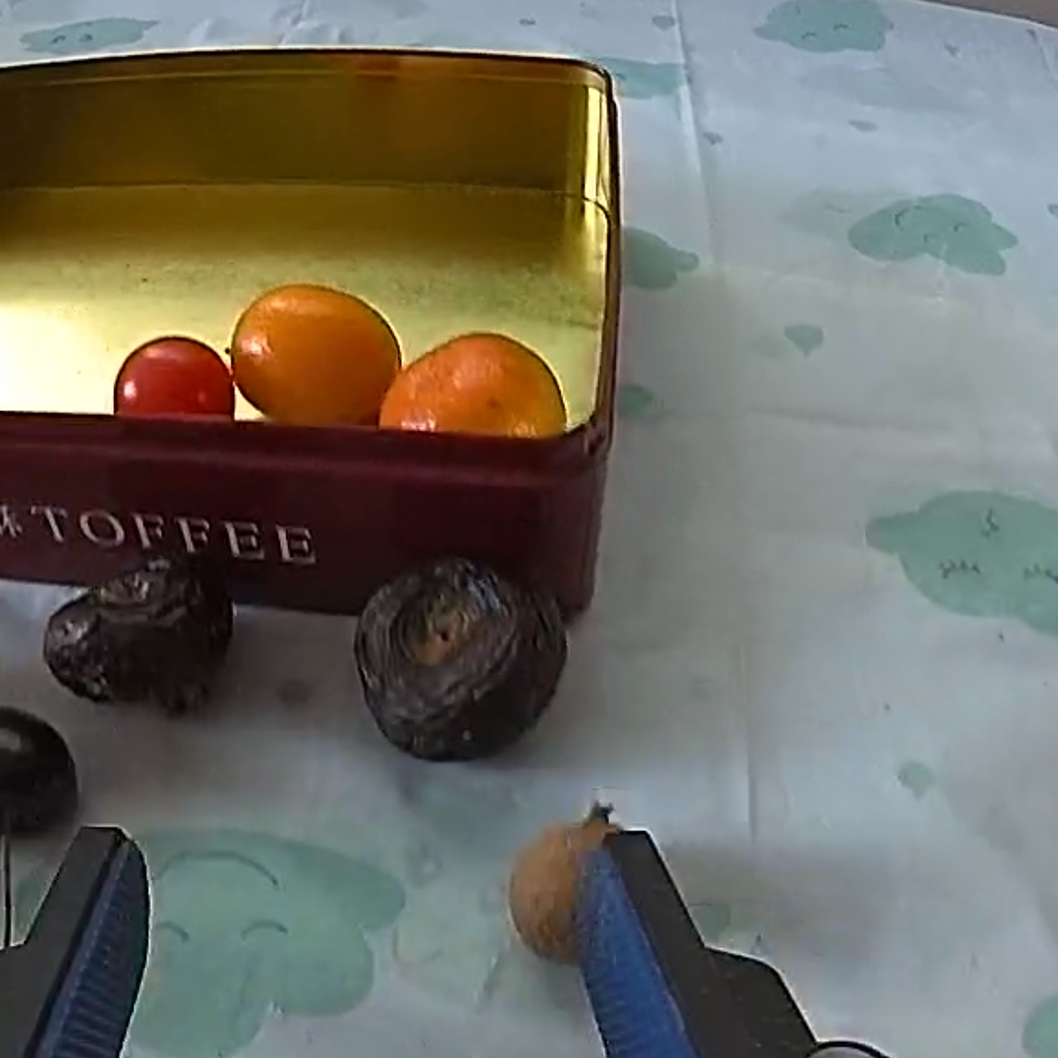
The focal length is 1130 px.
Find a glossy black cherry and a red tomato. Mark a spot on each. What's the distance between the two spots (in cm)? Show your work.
Glossy black cherry: at (4, 772), depth ≈ 19.5 cm
Red tomato: at (173, 380), depth ≈ 25.1 cm
Gap across the image ≈ 8.3 cm
Depth gap = 25.1 − 19.5 = 5.6 cm
Total distance = √(gap across the image² + depth gap²) = √(8.3² + 5.6²) = 10.0 cm
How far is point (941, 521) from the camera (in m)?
0.24
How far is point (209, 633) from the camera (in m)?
0.21
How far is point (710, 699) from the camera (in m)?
0.22
